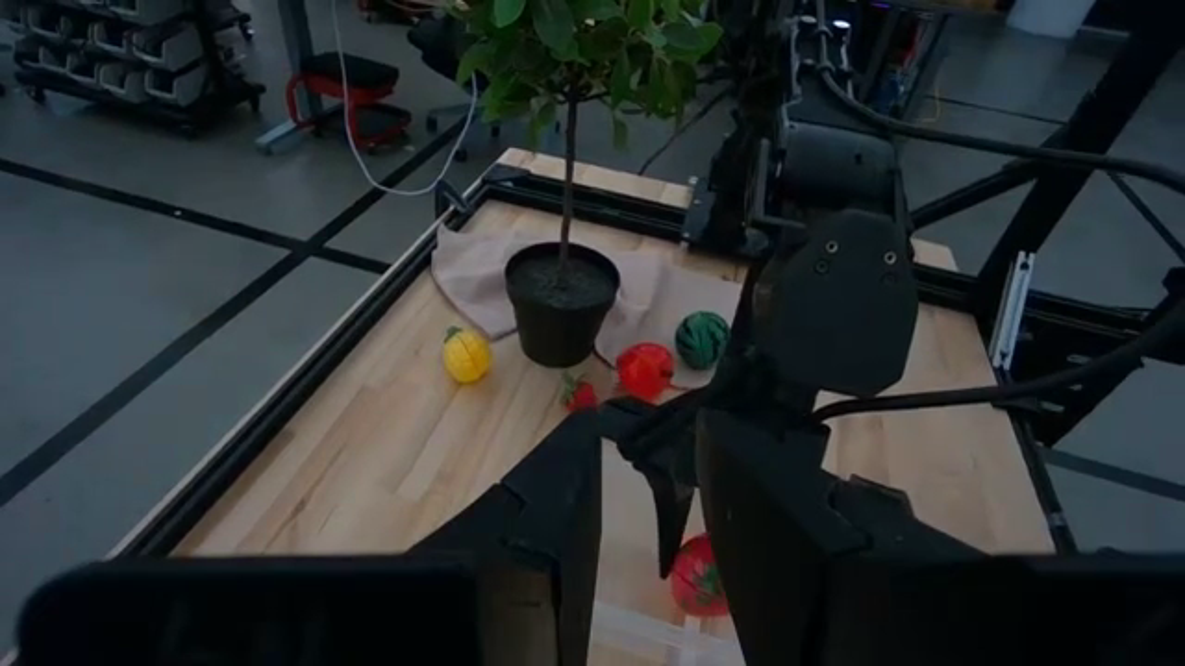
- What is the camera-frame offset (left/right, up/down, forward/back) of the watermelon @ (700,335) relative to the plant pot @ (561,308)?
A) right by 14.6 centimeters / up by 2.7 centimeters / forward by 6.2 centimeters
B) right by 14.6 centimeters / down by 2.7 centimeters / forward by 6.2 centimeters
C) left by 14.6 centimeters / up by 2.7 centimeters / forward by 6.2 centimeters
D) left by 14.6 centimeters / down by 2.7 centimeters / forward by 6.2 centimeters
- B)
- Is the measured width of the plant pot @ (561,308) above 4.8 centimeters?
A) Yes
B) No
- A)
